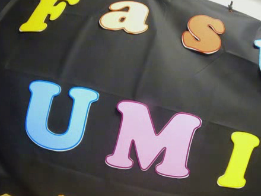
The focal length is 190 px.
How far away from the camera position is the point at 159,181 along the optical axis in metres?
0.723

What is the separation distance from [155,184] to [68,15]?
1026 millimetres

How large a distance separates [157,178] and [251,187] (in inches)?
18.89

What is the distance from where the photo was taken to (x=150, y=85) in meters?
0.818

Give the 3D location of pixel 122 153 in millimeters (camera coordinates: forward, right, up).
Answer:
(751, -35, -255)

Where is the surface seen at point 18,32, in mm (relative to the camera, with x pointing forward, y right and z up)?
(893, -641, 442)

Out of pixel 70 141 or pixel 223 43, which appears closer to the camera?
pixel 70 141

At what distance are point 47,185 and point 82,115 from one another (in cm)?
39.3

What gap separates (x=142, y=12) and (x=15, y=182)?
113.1 cm

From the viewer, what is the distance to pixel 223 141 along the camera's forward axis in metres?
0.756

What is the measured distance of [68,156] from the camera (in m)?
0.753

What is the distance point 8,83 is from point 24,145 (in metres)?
0.355

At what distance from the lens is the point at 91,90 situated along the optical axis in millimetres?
815

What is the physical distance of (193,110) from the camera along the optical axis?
791 millimetres

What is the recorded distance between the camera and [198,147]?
2.468 ft

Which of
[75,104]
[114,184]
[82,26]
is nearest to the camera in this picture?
[114,184]

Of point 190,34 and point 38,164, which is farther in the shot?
point 190,34

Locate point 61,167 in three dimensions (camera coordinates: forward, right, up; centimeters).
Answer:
(74.4, -30.4, -31.8)

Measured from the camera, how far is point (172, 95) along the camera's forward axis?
31.77 inches

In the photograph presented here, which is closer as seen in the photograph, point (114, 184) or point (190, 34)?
point (114, 184)

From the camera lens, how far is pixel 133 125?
2.549ft

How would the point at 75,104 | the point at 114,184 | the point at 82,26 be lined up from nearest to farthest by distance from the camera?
the point at 114,184, the point at 75,104, the point at 82,26

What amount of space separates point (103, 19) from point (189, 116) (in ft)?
2.230
